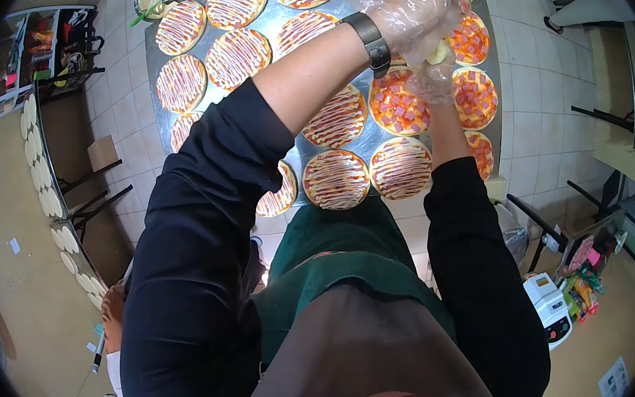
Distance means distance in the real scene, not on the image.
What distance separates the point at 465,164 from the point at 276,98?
0.944ft

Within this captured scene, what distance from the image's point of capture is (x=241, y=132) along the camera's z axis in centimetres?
17.3

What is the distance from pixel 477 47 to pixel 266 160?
1.726 ft

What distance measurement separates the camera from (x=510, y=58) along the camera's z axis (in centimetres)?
83.5

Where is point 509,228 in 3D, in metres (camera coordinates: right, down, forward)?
(0.973, 0.156, 0.904)

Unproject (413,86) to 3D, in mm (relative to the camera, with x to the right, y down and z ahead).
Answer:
(165, -192, 351)

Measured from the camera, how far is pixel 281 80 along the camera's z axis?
0.540 ft

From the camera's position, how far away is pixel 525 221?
122.5 centimetres

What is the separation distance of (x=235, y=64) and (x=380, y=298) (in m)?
0.508

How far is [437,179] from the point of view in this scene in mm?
347

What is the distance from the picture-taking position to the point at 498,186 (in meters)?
1.163

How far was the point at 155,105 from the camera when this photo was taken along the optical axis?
0.492 m

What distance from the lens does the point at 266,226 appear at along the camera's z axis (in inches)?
58.19

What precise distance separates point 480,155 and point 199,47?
733mm

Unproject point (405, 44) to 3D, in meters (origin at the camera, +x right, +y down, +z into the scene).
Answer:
(0.074, -0.130, 0.158)

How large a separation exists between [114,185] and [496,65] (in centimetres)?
248.7

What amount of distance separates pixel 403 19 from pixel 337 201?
44.4 cm

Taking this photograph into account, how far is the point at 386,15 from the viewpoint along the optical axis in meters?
0.137
